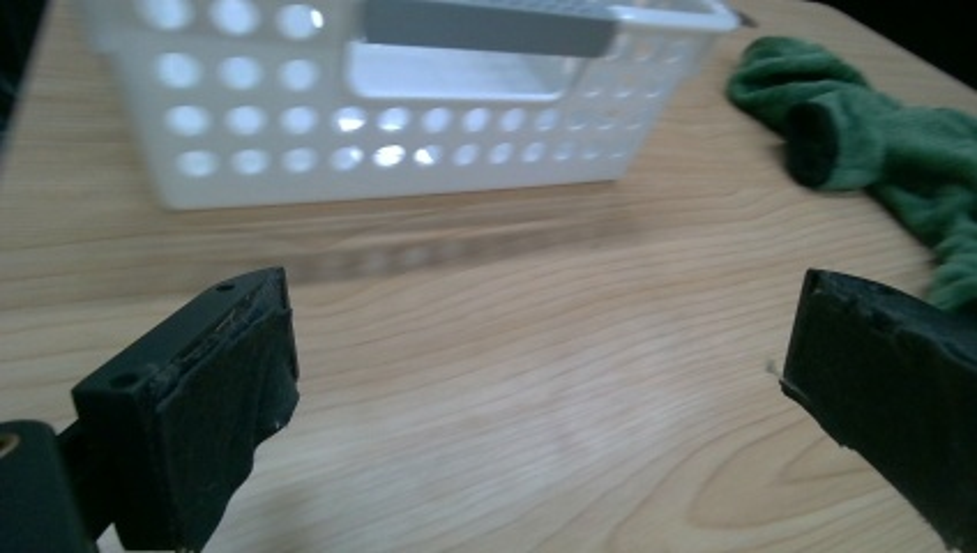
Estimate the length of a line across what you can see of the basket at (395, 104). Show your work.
True size ≈ 18.5 cm
Edges: (127, 104), (662, 104)
Size in the image = 662 − 127 = 535 px
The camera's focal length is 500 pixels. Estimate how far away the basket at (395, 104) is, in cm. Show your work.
Distance = focal length × true size / size in the image = 500 × 18.5 / 535 = 17.3 cm
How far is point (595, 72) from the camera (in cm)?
17.8
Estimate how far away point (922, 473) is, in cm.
6.5
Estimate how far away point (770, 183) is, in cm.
28.4
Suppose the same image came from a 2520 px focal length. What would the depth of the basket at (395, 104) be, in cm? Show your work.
Distance = focal length × true size / size in the image = 2520 × 18.5 / 535 = 87.1 cm
